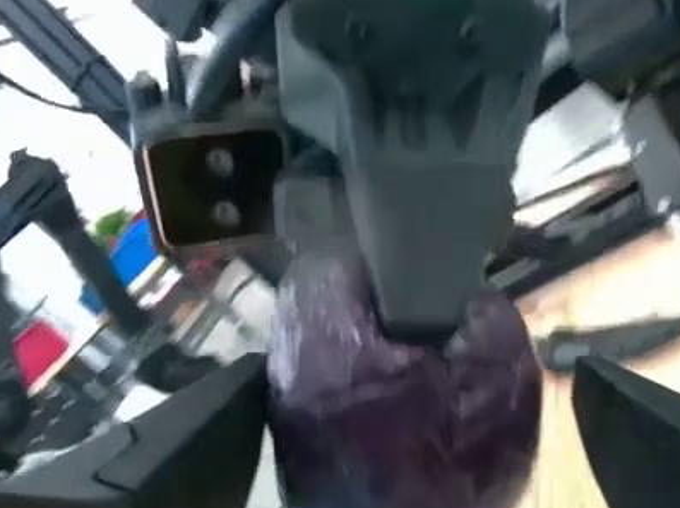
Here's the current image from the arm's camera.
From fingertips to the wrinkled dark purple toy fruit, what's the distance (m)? 0.022m.
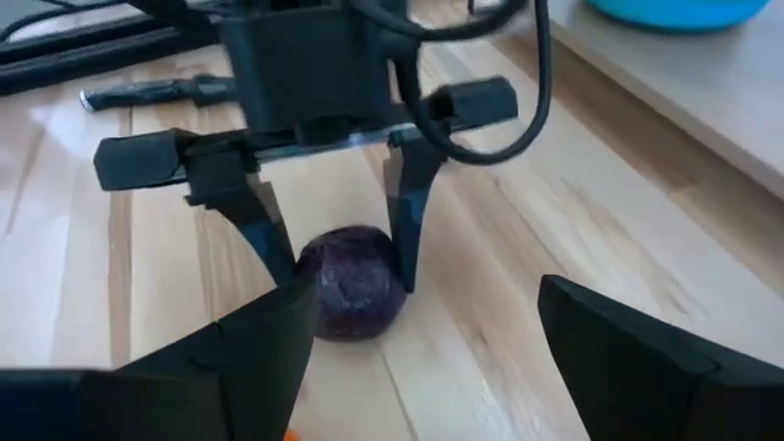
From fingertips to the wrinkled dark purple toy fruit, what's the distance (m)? 0.086m.
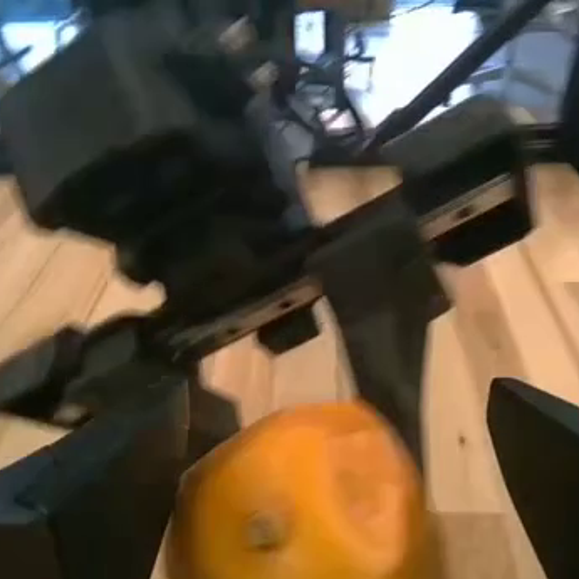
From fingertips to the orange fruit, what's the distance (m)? 0.032m.
